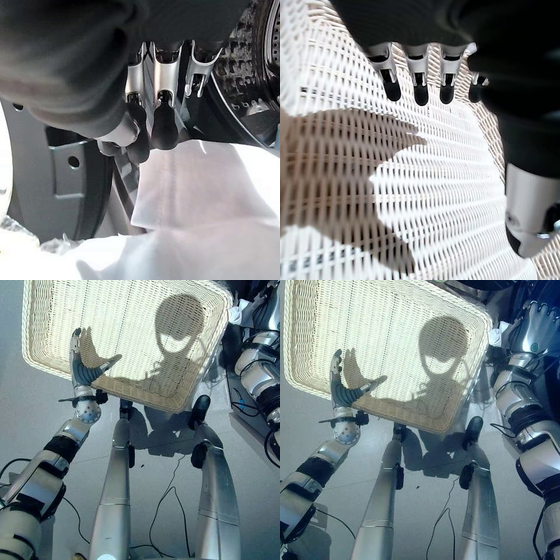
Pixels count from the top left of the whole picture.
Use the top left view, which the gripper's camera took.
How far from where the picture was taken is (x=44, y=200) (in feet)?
0.554

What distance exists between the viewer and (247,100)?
51.1 cm

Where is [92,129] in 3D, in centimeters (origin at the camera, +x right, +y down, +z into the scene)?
(-2.0, -0.4, 7.6)

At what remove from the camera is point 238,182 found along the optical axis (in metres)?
0.158

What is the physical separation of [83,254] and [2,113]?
0.150 m

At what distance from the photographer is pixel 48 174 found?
0.161 meters

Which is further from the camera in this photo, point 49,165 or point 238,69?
point 238,69

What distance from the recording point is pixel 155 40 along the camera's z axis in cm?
6.8

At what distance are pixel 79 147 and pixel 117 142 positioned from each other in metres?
0.057

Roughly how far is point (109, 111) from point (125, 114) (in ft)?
0.059

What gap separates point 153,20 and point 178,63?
2.71 inches

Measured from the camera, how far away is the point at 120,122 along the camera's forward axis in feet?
0.283

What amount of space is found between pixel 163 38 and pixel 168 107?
6.8 cm

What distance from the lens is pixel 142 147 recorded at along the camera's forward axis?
131 mm

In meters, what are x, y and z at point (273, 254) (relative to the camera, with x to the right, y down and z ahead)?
(0.095, 0.083, 0.127)

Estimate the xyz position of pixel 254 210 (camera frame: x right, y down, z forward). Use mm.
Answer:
(94, 57, 147)

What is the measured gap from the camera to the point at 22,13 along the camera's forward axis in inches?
1.48

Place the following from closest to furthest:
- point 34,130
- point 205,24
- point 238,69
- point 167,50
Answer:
point 205,24, point 167,50, point 34,130, point 238,69

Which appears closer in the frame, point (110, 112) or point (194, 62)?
point (110, 112)

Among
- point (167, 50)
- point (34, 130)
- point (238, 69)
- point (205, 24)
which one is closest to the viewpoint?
point (205, 24)

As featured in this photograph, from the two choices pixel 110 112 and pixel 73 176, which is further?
pixel 73 176

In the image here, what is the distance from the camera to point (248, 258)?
0.416ft

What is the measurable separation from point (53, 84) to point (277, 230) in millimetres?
177
